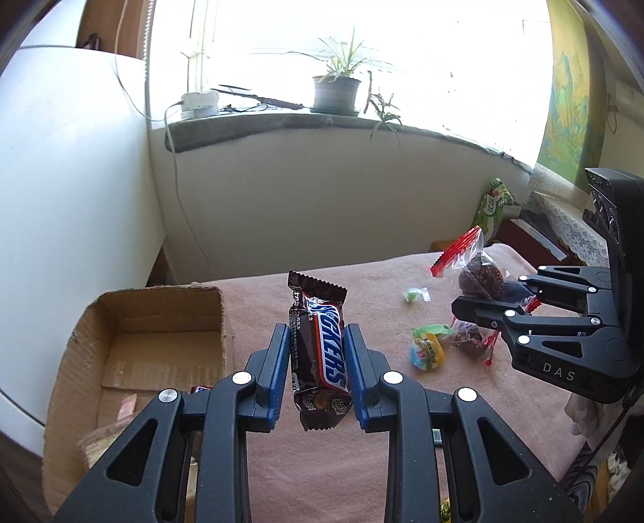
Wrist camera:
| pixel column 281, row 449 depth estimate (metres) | 0.16 |
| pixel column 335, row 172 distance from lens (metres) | 0.65 |
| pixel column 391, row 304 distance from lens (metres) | 0.31 |
